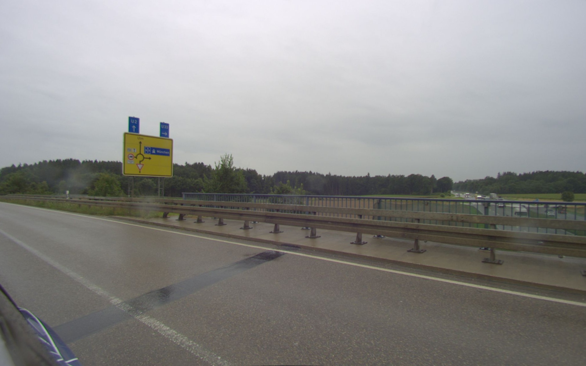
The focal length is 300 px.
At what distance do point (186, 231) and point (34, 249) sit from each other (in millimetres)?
3957

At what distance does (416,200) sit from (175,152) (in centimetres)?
1601

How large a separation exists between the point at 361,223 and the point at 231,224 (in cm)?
544

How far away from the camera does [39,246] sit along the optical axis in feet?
26.1

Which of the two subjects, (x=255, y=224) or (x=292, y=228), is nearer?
(x=292, y=228)

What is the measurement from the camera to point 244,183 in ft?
79.4

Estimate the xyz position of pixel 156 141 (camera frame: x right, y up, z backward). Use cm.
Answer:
(-813, 245, -1878)

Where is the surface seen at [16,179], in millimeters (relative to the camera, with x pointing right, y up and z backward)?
(-53474, 446, -59752)

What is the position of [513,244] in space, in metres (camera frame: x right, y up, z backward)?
(3.67, -0.99, -4.95)

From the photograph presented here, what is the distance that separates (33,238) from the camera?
9.29m

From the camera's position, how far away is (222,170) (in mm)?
24685

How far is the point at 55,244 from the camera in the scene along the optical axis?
8395 millimetres

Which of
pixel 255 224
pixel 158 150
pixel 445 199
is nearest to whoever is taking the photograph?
pixel 445 199

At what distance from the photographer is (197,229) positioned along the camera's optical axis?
399 inches

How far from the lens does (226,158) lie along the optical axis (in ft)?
80.6

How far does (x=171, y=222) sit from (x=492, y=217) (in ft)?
34.1

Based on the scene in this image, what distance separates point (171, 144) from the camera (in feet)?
64.0

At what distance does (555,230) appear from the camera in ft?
18.2

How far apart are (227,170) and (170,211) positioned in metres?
12.2

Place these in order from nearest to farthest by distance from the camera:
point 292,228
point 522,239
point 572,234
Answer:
point 572,234 → point 522,239 → point 292,228

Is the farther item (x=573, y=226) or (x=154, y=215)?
(x=154, y=215)

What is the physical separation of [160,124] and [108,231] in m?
9.73

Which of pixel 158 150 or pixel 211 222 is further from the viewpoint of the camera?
pixel 158 150
